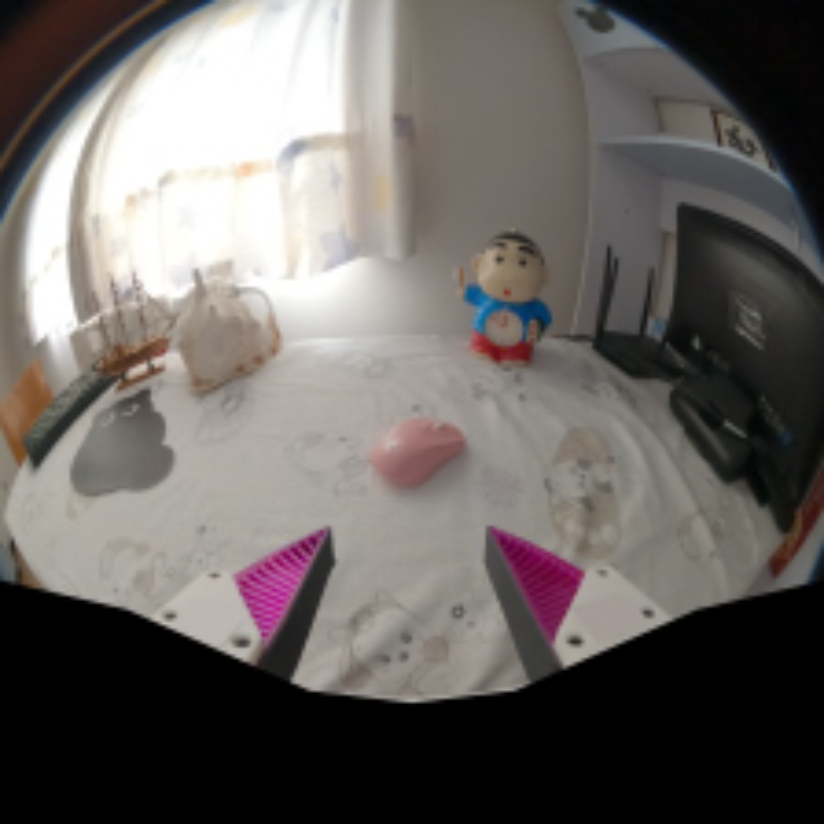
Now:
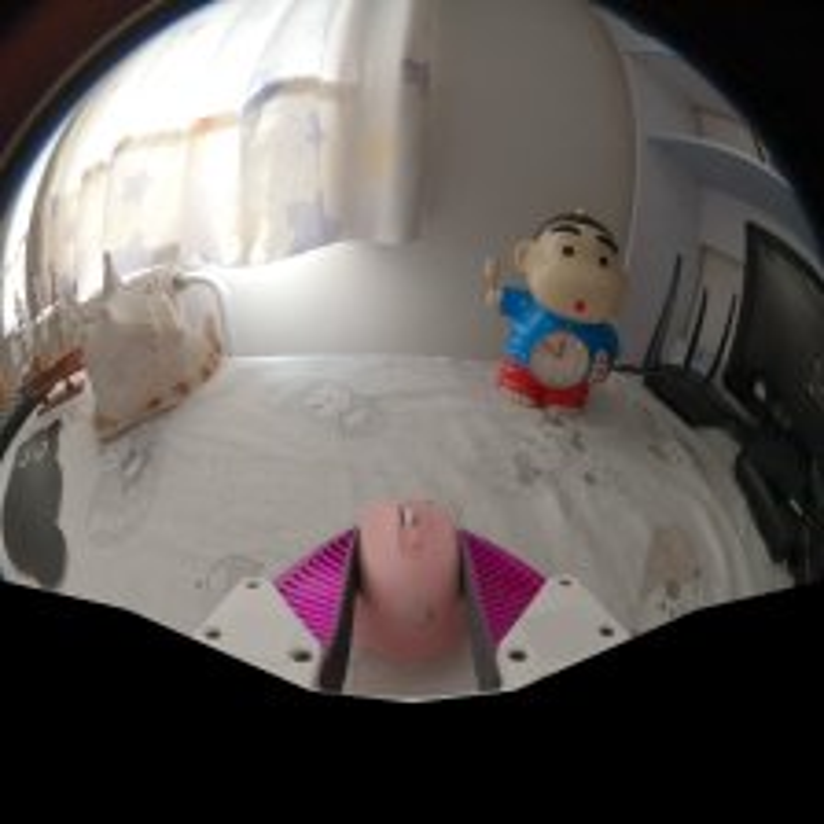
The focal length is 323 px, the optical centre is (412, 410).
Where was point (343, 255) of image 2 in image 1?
[362, 268]
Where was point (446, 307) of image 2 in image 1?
[442, 302]
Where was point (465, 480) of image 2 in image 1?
[439, 396]
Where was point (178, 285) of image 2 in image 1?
[236, 293]
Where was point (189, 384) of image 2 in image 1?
[262, 357]
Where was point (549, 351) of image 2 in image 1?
[497, 323]
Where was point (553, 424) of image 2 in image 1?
[503, 370]
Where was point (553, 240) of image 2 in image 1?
[491, 253]
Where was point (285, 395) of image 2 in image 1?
[331, 360]
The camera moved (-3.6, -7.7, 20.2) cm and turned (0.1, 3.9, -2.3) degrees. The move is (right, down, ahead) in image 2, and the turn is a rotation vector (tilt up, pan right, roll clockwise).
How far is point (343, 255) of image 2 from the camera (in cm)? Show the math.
In image 1: (362, 268)
Lens distortion: too large to triangulate
Depth ≈ 56.9 cm
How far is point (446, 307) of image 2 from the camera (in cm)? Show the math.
In image 1: (442, 302)
Lens distortion: small
Without the rotation = (442, 302) rotated by (-0.1, -3.9, 2.3) degrees = (424, 304)
Shift in x = 424 - 446 = -22 px
Pixels from centre = 424 - 412 = 12 px
Depth = (focal length · move right - pixels from centre · move ahead) / shift = (323 · (-3.6) - 12 · 20.2) / (-22) = (-1162.8 - 242.4) / (-22) = -1405.2 / (-22) = 63.9 cm
